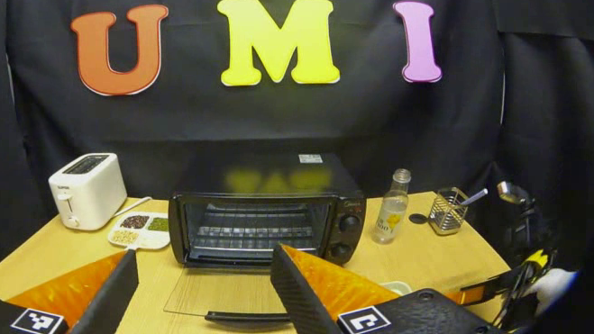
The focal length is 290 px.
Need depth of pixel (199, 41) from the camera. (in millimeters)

666 millimeters

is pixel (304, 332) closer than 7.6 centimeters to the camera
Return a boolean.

False

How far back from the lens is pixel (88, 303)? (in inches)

3 inches

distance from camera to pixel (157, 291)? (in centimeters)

42 centimeters

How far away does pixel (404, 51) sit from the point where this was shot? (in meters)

0.77 meters

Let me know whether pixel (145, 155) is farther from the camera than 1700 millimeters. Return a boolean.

False

